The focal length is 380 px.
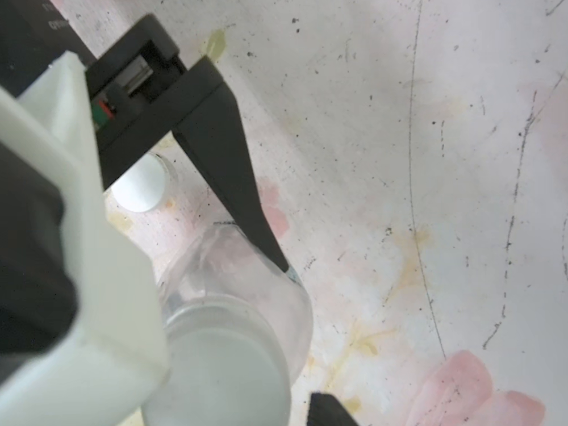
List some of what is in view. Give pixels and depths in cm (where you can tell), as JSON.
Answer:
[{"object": "small white disc", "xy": [140, 189], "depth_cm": 24.5}, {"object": "shorter bottle", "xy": [224, 261]}]

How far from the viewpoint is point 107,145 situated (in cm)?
10.3

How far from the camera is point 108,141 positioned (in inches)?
4.07

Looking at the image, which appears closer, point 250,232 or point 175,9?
point 250,232

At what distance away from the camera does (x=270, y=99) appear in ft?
0.85

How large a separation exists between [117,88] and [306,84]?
0.17m

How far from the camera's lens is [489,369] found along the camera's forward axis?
11.23 inches

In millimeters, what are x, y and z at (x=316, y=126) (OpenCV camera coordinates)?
(19, -54, 262)

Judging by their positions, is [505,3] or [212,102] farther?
[505,3]

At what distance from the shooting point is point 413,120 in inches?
10.51

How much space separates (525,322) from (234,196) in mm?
235

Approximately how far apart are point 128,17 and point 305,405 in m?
0.28

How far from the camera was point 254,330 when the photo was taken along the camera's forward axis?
0.329 feet

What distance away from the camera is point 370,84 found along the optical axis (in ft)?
0.86

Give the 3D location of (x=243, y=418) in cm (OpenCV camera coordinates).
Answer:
(-1.1, 4.8, 9.7)

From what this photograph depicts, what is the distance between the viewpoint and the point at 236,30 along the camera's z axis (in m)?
0.25

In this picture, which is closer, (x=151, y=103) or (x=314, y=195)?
(x=151, y=103)

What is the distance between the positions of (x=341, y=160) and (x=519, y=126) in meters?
0.11
